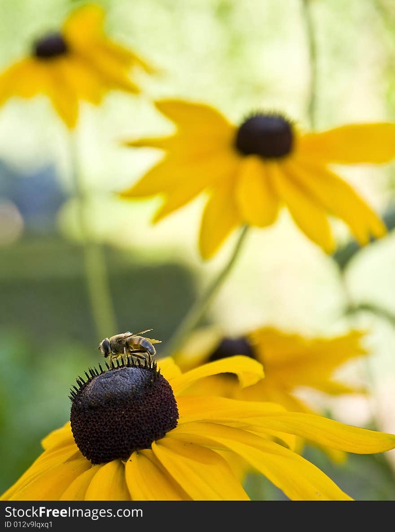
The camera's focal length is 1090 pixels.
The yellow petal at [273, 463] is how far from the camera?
roughly 0.179 m
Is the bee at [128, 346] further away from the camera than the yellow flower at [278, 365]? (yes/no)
no
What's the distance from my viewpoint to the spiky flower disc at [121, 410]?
roughly 0.196 m
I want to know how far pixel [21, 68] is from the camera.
roughly 0.363 m
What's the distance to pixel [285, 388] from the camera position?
roughly 0.285 m
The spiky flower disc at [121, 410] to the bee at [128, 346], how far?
roughly 0.023 m
